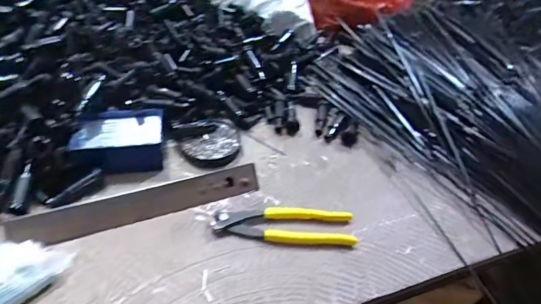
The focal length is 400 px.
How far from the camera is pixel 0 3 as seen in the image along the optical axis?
1.831ft

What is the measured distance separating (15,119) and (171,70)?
0.733 feet

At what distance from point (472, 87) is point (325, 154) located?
0.256 metres

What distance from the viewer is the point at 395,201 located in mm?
532

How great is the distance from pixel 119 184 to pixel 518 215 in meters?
0.522

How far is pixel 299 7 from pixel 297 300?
58.8 centimetres

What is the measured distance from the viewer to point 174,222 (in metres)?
0.468

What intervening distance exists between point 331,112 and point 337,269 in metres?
0.281

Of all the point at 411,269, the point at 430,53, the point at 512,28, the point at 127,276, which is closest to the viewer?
the point at 127,276

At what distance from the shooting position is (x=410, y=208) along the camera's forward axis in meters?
0.523

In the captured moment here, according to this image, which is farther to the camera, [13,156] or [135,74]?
[135,74]

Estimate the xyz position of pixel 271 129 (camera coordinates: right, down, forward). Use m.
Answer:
(0.001, -0.035, 0.612)

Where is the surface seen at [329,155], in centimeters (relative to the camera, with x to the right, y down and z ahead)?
(8.6, 0.6, 59.1)

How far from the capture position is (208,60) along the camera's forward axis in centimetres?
64.1

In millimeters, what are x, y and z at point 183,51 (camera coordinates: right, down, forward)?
(-142, -164, 653)

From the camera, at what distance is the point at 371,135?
610 millimetres

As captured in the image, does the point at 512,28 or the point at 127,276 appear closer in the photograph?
the point at 127,276

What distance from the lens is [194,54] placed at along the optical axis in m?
0.653

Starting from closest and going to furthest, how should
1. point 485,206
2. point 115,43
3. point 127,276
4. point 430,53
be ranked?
point 127,276 < point 485,206 < point 115,43 < point 430,53

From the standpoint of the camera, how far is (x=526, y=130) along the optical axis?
0.578m

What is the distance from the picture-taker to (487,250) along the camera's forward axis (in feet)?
1.567

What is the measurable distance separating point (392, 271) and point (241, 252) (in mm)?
172

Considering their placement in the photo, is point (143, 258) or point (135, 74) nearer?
point (143, 258)
